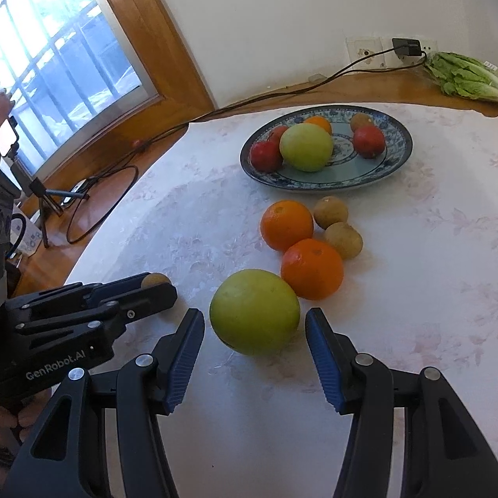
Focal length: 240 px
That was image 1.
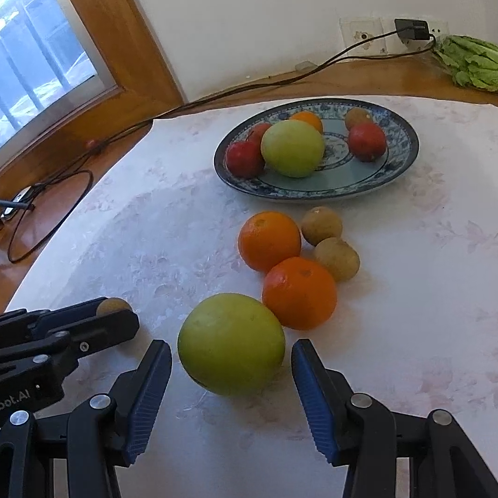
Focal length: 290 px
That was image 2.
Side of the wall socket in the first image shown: right.
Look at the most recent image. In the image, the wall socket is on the right.
